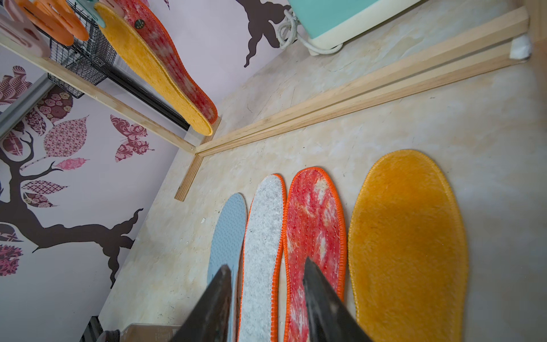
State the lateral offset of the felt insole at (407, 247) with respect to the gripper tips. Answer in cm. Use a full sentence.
Lining my fingers up with the felt insole at (407, 247) takes a sideways move of 10.8 centimetres to the right.
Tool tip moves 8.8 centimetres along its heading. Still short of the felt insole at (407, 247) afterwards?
Nope.
